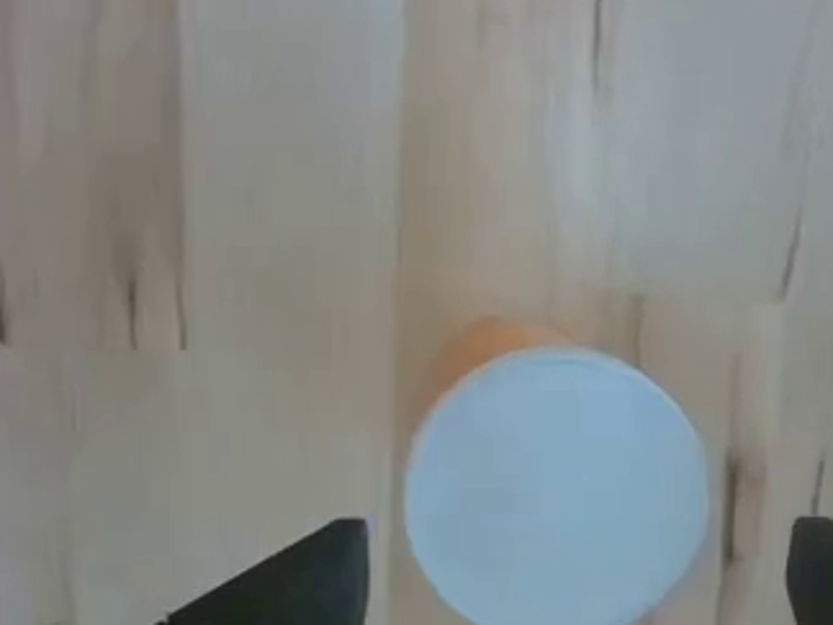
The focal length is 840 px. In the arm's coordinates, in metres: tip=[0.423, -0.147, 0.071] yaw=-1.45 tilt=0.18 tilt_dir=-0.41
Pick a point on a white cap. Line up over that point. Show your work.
White cap: pixel (559, 477)
Spot straight below the gripper: (565, 516)
Gap right in the picture ~ -0.001 m
Gap up in the picture ~ 0.006 m
Picture right, in the arm's axes = (cos(yaw), sin(yaw)) = (cos(-1.45), sin(-1.45)) = (0.121, -0.993)
Picture up, in the arm's axes = (-sin(yaw), cos(yaw)) = (0.993, 0.121)
Move = gap right * picture right + gap up * picture up = -0.001 * (0.121, -0.993) + 0.006 * (0.993, 0.121) = (0.006, 0.002) m
Goal = tip + move = (0.423, -0.147) + (0.006, 0.002) = (0.429, -0.145) m
Length of the move = sqrt(0.006**2 + 0.002**2) = 0.006 m
Lined up before moving (within 0.02 m)? 0.006 < 0.02, so yes
